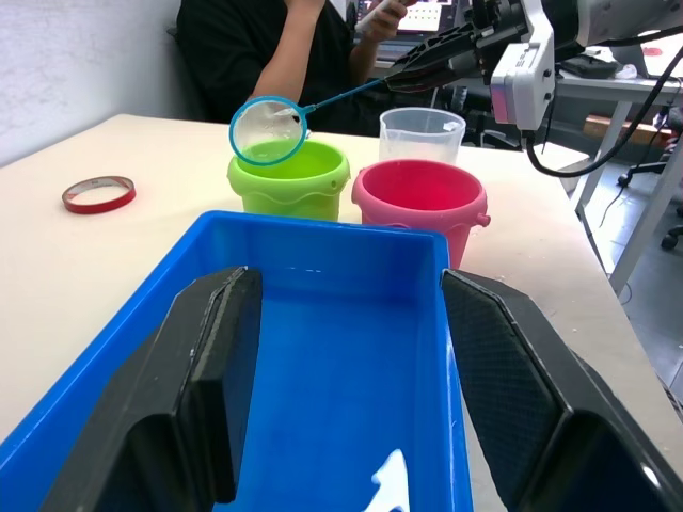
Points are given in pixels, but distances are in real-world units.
the spot at 333,191 to the spot at 49,148 dist: 20.6 in
the spot at 333,191 distance to camera: 13.6 in
distance from camera to the spot at 73,222: 17.8 in
distance from camera to the spot at 255,22: 33.7 in
proximity winner the spot at 216,264 vs the spot at 49,148: The spot at 216,264
farther from lens, the spot at 510,50 or the spot at 247,290: The spot at 510,50
